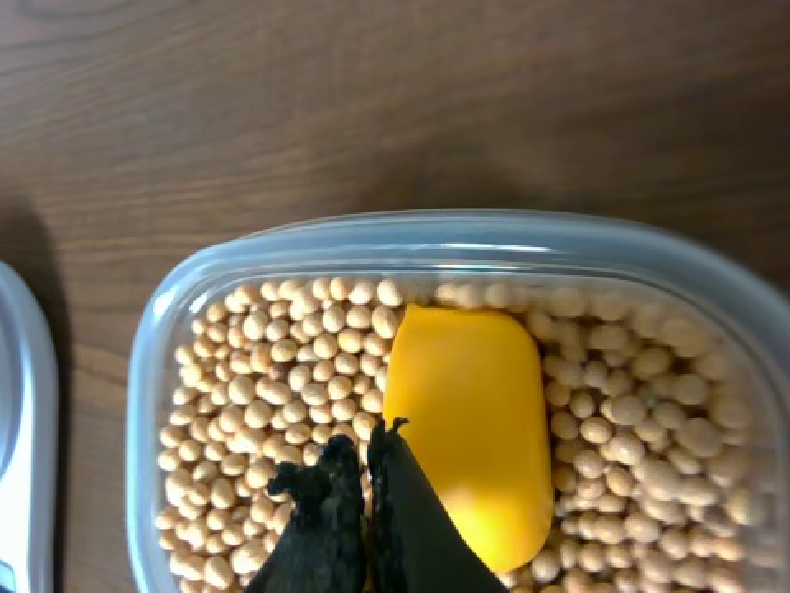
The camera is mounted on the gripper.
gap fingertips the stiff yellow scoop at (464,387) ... 3cm
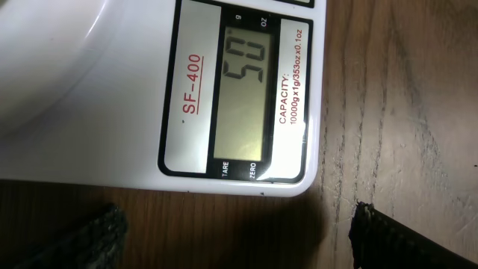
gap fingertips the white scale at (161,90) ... 6cm
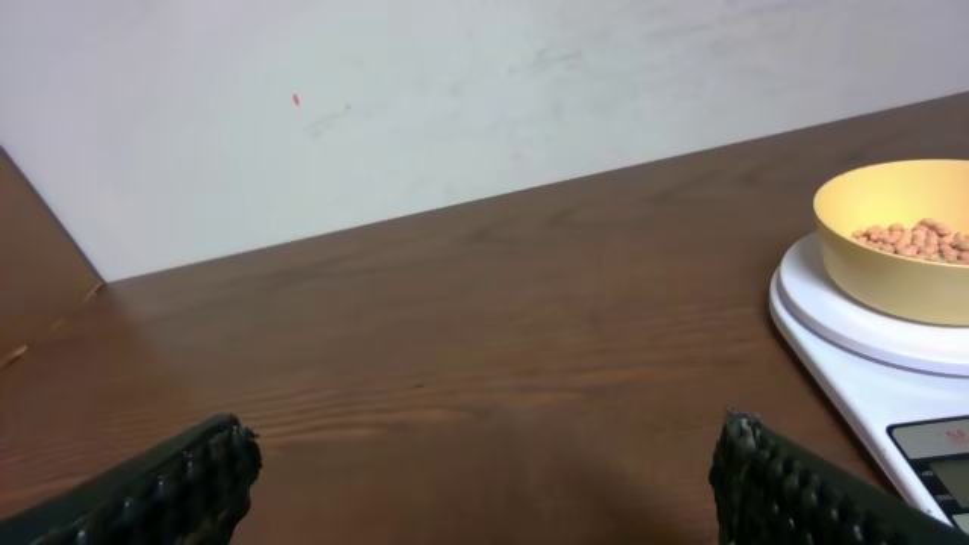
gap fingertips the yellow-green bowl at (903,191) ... 34cm
